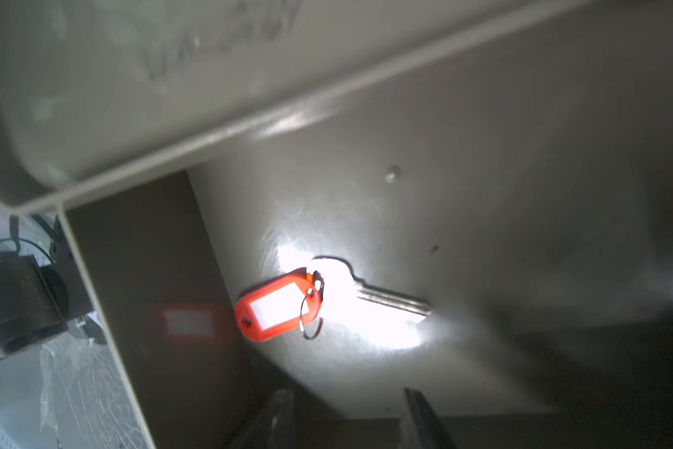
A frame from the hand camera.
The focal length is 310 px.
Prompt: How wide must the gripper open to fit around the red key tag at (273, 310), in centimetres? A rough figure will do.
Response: 2

